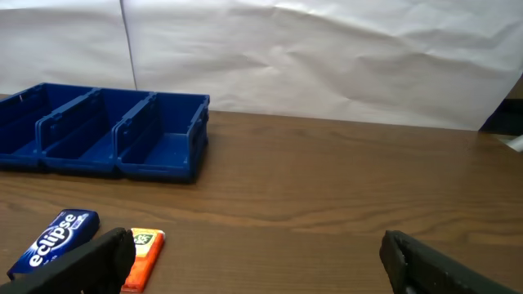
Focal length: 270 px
**In the picture, is moving to the blue pack @ (71, 229) from the centre a move towards or away from the right edge?**
Away from.

**If I widen the canvas only on the side where the blue pack @ (71, 229) lies relative to the gripper, do I extend the left or right edge?**
Left.

**Would the orange box @ (149, 237) sit on the left once the photo is rotated through 180 degrees?**
No.

